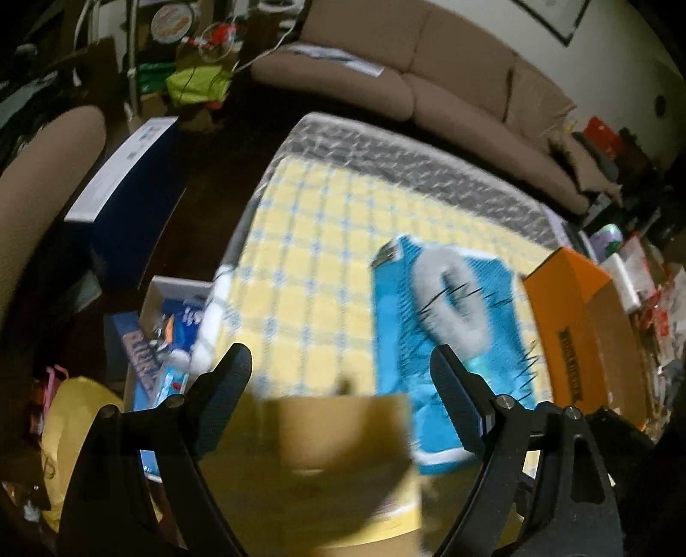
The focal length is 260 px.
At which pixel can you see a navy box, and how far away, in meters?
(129, 193), 0.418 meters

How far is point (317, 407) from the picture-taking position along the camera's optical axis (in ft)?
0.40

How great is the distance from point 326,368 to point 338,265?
0.319 feet

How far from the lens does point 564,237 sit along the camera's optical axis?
49.0 centimetres

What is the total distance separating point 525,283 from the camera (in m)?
0.32

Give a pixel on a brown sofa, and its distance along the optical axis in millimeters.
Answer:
(429, 77), 1047 millimeters

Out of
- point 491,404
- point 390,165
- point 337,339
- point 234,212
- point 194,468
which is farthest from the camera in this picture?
point 234,212

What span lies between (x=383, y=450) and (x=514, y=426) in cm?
8.4

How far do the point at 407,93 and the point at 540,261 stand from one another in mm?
766

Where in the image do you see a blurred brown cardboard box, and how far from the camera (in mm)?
(335, 450), 112 mm

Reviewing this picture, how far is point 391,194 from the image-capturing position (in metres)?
0.34

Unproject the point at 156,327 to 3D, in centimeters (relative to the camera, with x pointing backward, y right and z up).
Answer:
(-44.7, -38.3, -10.5)

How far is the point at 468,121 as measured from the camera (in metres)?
0.83

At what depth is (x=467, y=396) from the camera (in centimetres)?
7.4

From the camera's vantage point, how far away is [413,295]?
23.2 centimetres

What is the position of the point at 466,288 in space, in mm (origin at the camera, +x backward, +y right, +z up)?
(-242, 124, -12)

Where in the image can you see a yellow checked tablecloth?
[309,240]

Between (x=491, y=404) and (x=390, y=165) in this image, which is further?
(x=390, y=165)

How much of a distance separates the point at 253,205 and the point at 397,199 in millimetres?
183

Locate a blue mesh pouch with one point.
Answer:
(395, 309)

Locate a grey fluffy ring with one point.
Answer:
(474, 339)

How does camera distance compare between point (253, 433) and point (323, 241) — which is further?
point (323, 241)

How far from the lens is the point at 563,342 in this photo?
230 millimetres
